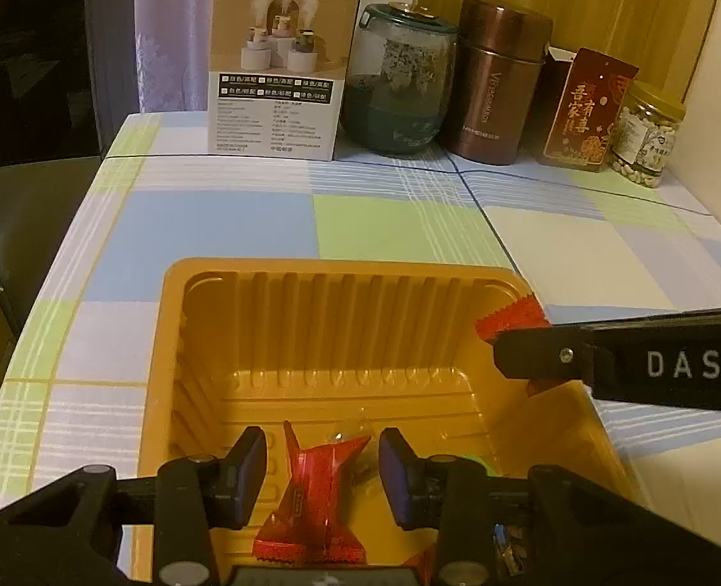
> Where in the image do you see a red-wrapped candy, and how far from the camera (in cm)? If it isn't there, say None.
(314, 508), 19 centimetres
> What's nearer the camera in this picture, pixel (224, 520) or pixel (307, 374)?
pixel (224, 520)
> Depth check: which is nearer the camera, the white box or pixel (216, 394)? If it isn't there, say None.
pixel (216, 394)
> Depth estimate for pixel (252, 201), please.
around 42 centimetres
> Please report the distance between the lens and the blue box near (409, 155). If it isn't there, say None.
None
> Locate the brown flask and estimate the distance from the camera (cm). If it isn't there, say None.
(498, 88), 50 centimetres
